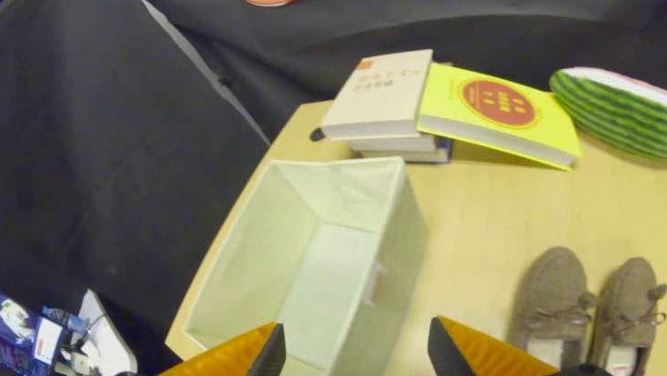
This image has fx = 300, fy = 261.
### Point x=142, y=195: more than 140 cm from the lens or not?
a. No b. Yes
a

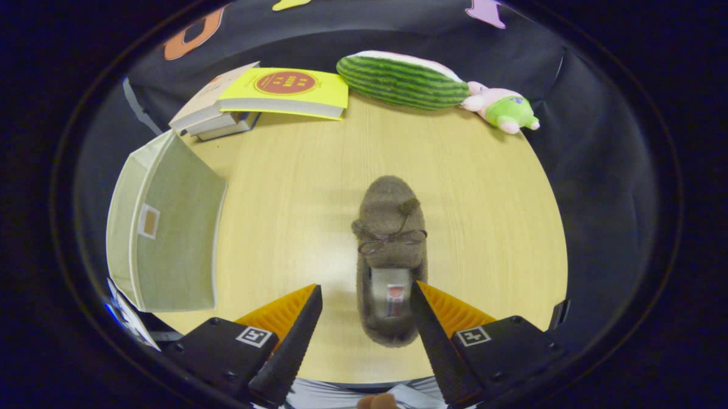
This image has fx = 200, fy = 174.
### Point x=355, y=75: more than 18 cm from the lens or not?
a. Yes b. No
a

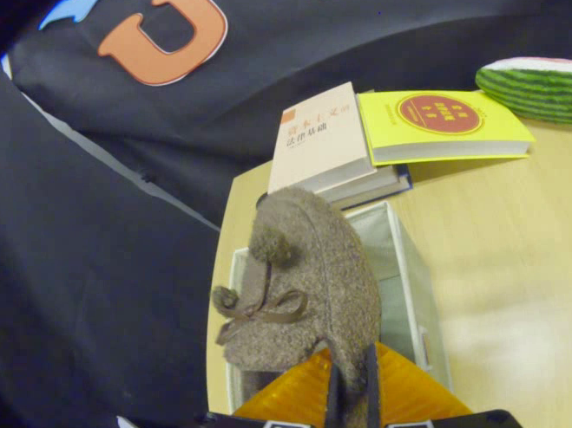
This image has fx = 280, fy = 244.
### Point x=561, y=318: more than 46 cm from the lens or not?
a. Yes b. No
b

